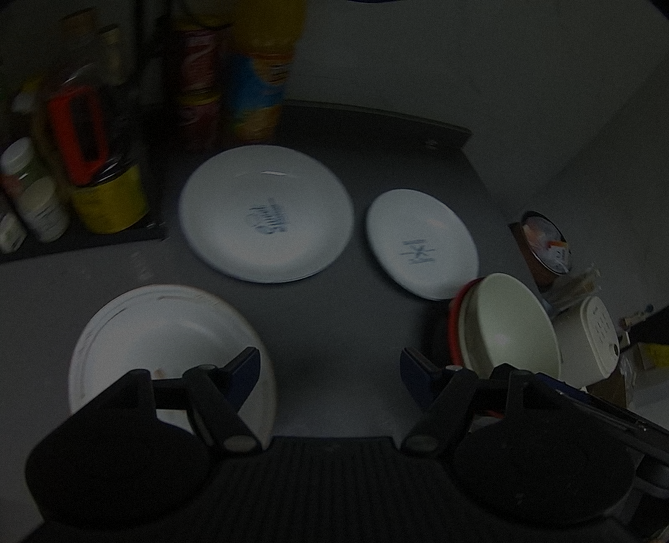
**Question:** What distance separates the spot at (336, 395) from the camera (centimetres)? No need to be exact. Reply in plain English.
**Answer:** The estimated depth of the spot at (336, 395) from the camera is 30 cm.

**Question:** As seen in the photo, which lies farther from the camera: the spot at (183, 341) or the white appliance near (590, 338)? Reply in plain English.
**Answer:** Of the spot at (183, 341) and the white appliance near (590, 338), the more remote from the camera is the white appliance near (590, 338).

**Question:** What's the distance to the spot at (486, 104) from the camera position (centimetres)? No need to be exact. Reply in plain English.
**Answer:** The camera is separated from the spot at (486, 104) by 50 cm.

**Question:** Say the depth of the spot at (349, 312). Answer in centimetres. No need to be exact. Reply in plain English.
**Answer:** The distance between the lens and the spot at (349, 312) is 35 cm.

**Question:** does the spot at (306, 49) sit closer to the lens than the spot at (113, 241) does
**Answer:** No.

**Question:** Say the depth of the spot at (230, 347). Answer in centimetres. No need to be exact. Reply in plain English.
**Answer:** The camera sees the spot at (230, 347) at a depth of 27 cm.

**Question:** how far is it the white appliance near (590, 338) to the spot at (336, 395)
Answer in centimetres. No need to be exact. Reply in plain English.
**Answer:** The distance from the white appliance near (590, 338) to the spot at (336, 395) is 58 cm.

